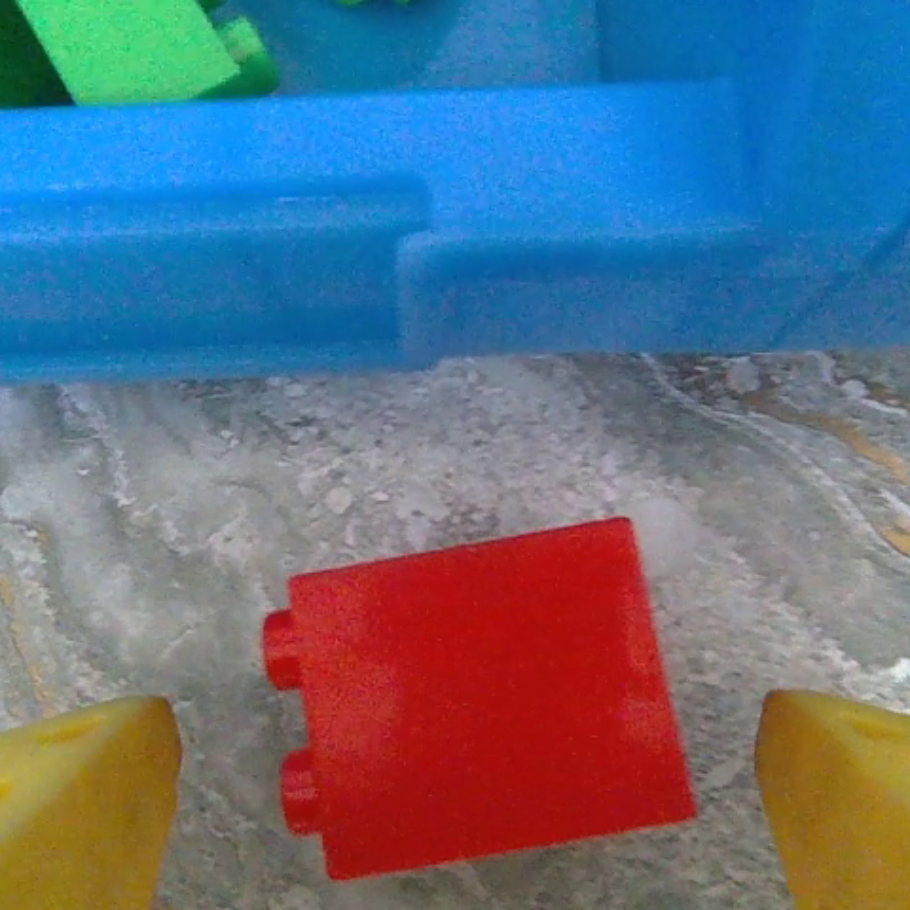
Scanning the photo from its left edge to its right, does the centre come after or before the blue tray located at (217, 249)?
After.
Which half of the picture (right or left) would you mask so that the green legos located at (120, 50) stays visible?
Right.
